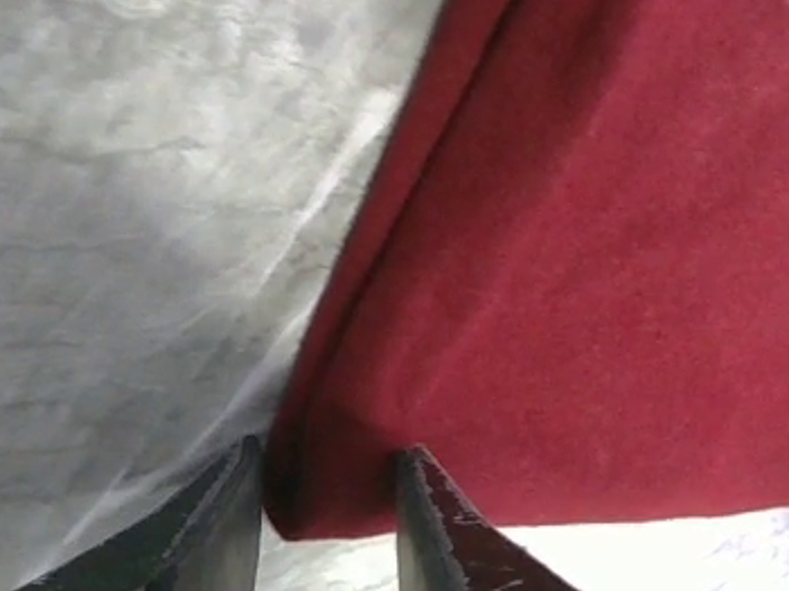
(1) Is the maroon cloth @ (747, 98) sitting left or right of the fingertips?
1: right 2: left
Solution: 1
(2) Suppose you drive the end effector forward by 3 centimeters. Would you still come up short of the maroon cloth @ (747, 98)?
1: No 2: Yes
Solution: 2
